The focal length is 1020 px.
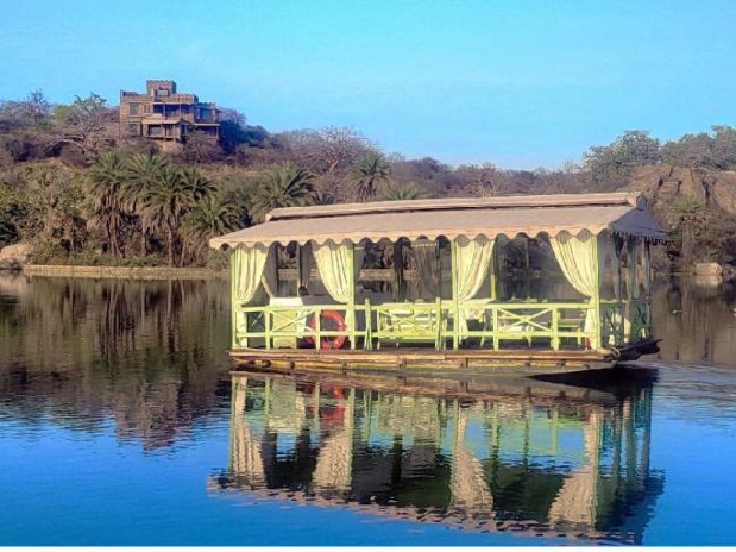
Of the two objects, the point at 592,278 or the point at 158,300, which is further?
the point at 158,300

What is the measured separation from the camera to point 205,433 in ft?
41.9

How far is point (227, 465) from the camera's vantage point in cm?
1102

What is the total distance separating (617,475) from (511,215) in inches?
306

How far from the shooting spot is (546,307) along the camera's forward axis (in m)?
16.9

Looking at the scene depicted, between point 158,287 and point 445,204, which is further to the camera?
point 158,287

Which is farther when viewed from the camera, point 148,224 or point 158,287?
point 148,224

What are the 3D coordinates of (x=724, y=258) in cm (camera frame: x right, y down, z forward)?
(2440, -118, 7066)

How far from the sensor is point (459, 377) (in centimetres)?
1725

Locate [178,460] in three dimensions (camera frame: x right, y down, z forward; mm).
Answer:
(-2093, 2048, 11172)

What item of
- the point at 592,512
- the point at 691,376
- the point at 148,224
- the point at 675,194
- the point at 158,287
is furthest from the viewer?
the point at 675,194

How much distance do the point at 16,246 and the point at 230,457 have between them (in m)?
61.1

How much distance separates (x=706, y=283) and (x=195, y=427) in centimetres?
4858

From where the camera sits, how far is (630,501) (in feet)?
32.1

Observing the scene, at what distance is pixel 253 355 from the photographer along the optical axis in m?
18.6

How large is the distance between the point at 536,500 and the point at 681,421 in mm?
4588

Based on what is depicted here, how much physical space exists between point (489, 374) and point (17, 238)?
6040 centimetres

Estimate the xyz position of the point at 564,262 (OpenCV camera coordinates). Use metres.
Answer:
(3.22, -0.22, 16.84)

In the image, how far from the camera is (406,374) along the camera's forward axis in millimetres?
17637

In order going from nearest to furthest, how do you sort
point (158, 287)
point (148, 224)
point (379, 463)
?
point (379, 463) → point (158, 287) → point (148, 224)

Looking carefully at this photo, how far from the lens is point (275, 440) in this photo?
12455 mm

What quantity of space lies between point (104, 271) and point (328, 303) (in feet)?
138

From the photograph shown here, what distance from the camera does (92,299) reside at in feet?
124
